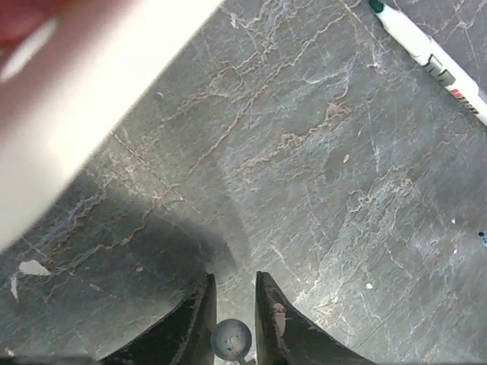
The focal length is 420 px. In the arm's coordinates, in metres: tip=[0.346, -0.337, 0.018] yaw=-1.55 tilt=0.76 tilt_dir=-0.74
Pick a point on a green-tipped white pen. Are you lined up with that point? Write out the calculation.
Green-tipped white pen: at (428, 55)
Going straight down, the gripper lands at: (223, 271)
Offset right in the image ≈ 0.092 m
Offset up in the image ≈ 0.075 m
Image right, in the arm's axes = (cos(yaw), sin(yaw)) = (cos(-1.55), sin(-1.55)) = (0.021, -1.000)
Image up, in the arm's axes = (-sin(yaw), cos(yaw)) = (1.000, 0.021)
Move = offset right × image right + offset up × image up = 0.092 × (0.021, -1.000) + 0.075 × (1.000, 0.021) = (0.077, -0.090) m
New position = tip + move = (0.346, -0.337) + (0.077, -0.090) = (0.423, -0.427) m
Distance to move = √(0.077² + (-0.090)²) = 0.118 m
Lined up (within 0.02 m)? 0.118 ≥ 0.02, so no
